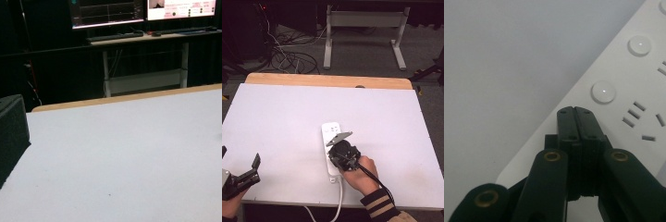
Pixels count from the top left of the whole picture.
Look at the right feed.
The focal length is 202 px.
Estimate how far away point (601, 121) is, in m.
0.12
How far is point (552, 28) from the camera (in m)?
0.18
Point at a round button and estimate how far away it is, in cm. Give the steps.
Position in the image: (602, 92)
Edges: (594, 84), (611, 101)
Size in the image = √((611 - 594)² + (101 - 84)²) = 24 px
Actual size ≈ 1.5 cm
Depth = focal length × actual size / size in the image = 202 × 1.5 / 24 = 12.6 cm
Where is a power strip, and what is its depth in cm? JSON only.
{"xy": [656, 78], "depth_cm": 13.1}
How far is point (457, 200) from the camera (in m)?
0.14
